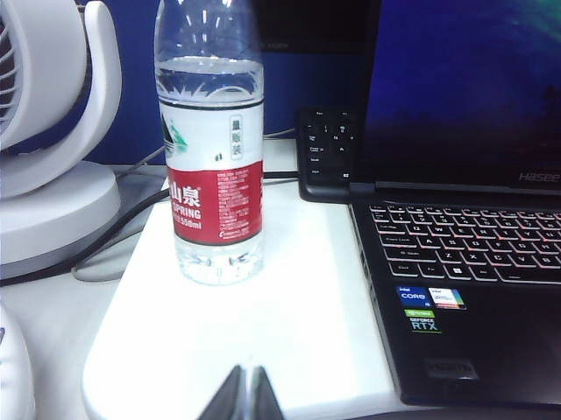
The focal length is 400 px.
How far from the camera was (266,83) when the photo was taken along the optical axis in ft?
1.921

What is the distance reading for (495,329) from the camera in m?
0.216

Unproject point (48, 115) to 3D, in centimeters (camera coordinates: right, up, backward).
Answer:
(-20.6, 8.2, -34.4)

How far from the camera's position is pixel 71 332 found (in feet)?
0.986

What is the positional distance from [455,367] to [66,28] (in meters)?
0.371

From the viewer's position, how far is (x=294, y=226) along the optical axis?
13.84 inches

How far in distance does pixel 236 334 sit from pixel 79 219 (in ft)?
0.716

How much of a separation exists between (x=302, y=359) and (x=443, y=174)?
0.238 m

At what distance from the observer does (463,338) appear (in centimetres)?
21.0

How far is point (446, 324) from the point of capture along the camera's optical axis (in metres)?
0.218

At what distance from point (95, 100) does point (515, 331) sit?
1.272 ft

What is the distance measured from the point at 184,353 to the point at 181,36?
17.0 cm

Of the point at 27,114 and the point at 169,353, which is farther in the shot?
the point at 27,114

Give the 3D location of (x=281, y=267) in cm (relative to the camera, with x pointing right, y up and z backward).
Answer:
(-0.5, -4.2, -29.5)

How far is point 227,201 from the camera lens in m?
0.246

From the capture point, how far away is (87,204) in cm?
37.3

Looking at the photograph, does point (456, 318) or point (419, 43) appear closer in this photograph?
point (456, 318)

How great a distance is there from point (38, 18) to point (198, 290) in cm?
23.8

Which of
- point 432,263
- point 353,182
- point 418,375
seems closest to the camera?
point 418,375

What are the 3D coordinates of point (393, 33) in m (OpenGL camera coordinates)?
(0.083, 0.141, -0.317)

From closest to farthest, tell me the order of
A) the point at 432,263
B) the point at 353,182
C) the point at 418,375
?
1. the point at 418,375
2. the point at 432,263
3. the point at 353,182

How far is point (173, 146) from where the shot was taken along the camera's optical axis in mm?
235

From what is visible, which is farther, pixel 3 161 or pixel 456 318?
pixel 3 161
